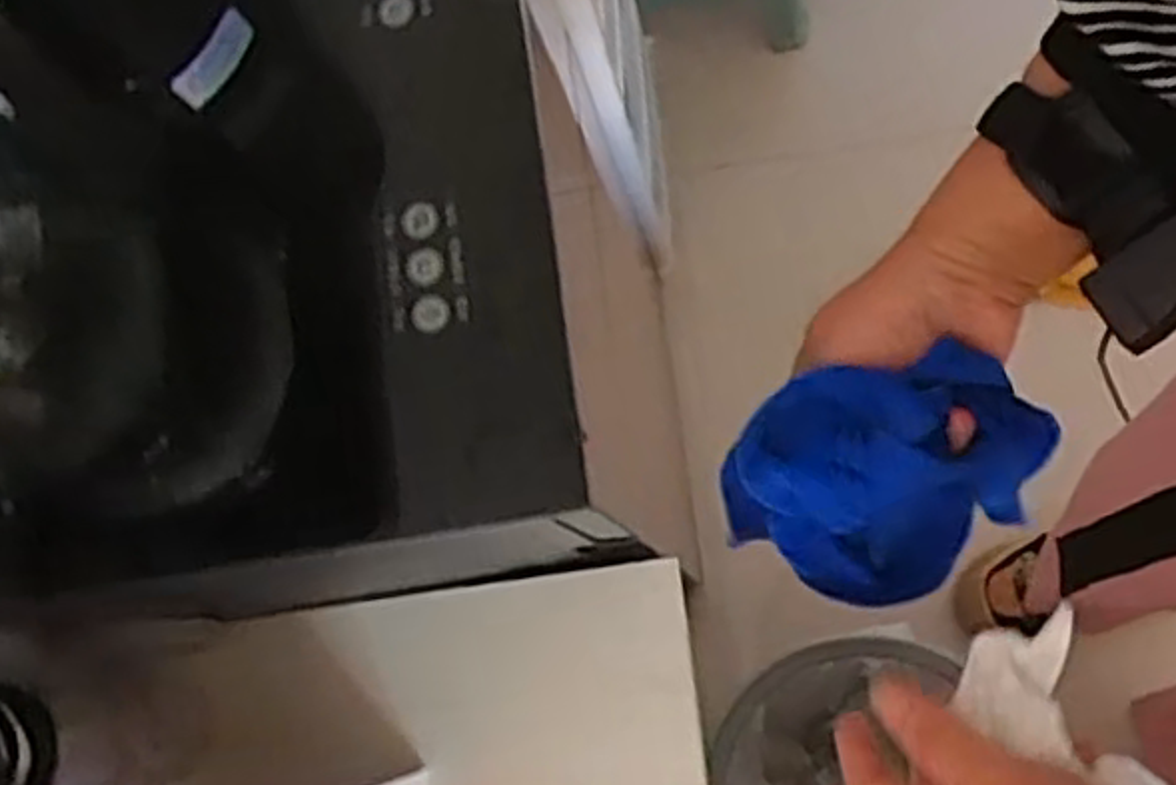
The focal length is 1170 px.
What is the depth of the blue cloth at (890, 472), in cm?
44.2
